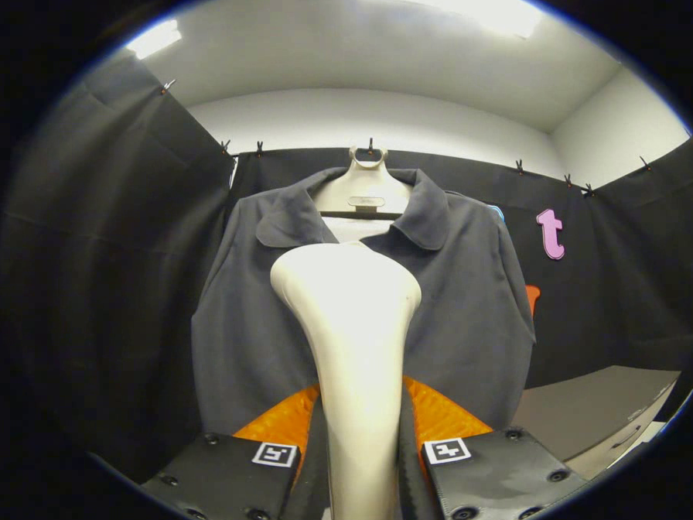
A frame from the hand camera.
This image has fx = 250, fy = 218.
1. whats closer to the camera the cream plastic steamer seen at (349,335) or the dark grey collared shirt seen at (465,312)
the cream plastic steamer
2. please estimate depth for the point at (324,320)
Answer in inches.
4.7 inches
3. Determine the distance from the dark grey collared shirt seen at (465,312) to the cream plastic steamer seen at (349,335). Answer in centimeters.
22.4 centimeters
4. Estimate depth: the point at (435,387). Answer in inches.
9.8 inches
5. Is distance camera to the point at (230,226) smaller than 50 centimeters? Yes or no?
yes
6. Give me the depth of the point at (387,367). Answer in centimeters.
10.6 centimeters
